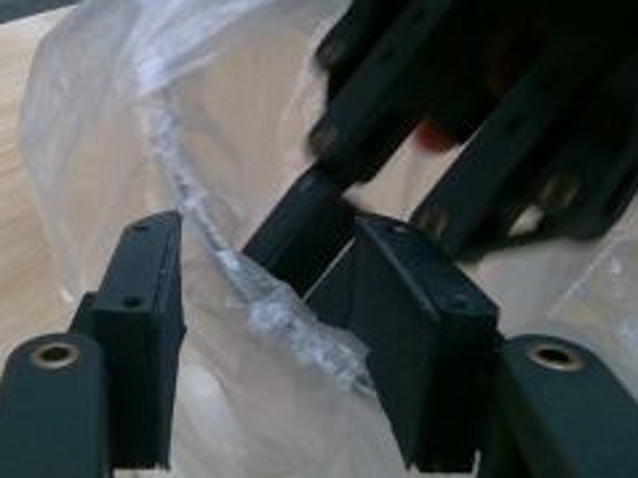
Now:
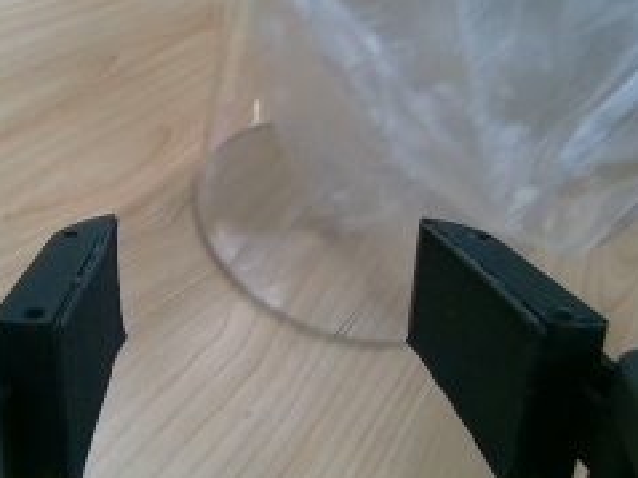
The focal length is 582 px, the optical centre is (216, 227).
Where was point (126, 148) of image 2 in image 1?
hidden
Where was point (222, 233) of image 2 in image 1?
hidden
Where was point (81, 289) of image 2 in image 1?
on the gripper
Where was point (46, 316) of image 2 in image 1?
on the gripper
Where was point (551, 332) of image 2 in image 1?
on the gripper
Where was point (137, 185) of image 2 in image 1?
hidden
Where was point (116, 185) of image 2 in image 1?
hidden
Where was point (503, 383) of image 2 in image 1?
on the gripper
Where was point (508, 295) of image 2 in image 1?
on the gripper
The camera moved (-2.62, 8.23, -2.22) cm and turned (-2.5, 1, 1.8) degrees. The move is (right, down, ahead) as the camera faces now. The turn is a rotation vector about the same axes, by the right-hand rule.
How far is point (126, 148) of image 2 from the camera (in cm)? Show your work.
In image 1: hidden, so can't triangulate
Depth ≈ 28.5 cm
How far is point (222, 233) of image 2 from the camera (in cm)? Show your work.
In image 1: hidden, so can't triangulate
Depth ≈ 26.0 cm
